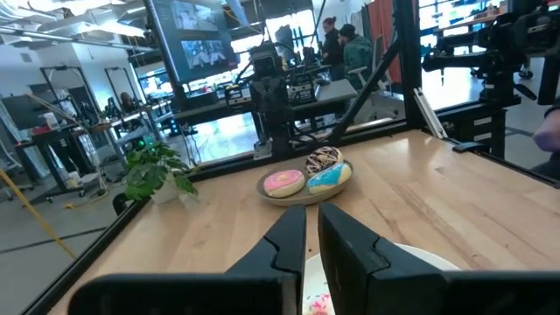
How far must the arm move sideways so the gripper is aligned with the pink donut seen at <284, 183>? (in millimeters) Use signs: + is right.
-7
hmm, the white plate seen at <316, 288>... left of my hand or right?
right
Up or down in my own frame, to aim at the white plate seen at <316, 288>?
down
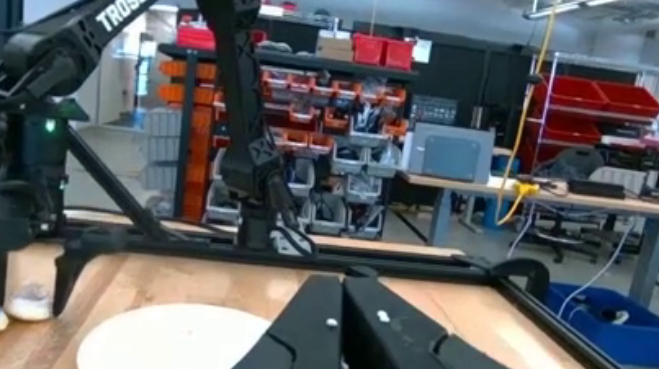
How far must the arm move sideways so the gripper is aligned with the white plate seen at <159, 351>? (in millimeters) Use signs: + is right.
-132
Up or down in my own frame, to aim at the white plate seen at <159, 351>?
down
